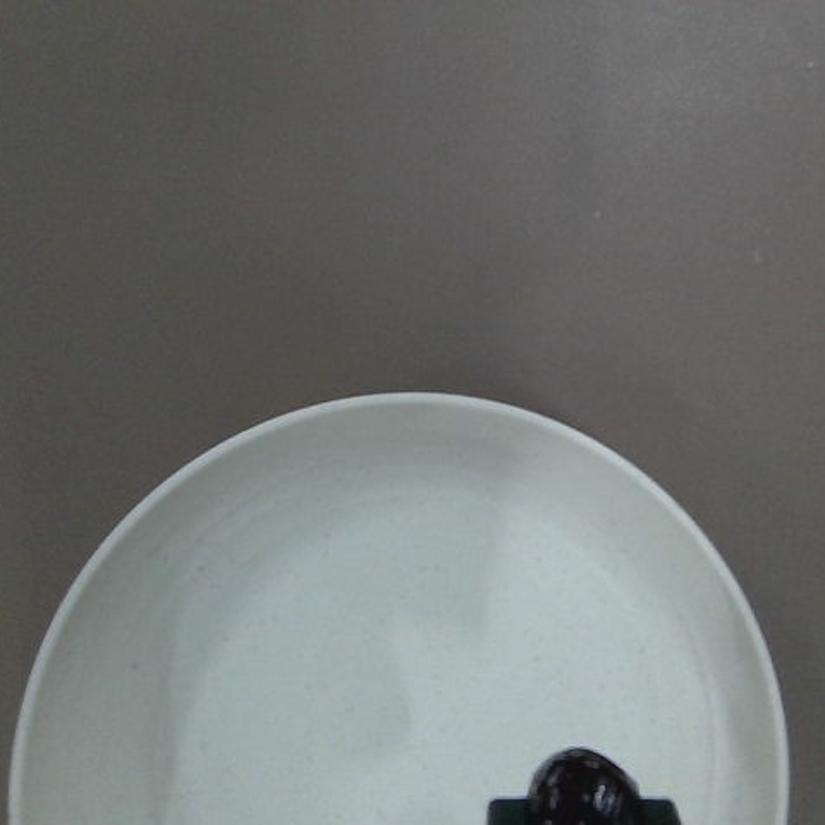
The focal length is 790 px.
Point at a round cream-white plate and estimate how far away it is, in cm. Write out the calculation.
Location: (306, 653)
Edge pixels: (59, 609), (750, 609)
Size in the image = 750 - 59 = 691 px
True size ≈ 18.0 cm
Depth = focal length × true size / size in the image = 790 × 18.0 / 691 = 20.6 cm
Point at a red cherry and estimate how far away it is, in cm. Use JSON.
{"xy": [583, 788], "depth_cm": 13.8}
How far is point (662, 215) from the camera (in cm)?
25.5
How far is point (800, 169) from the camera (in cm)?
26.0
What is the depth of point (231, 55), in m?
0.248
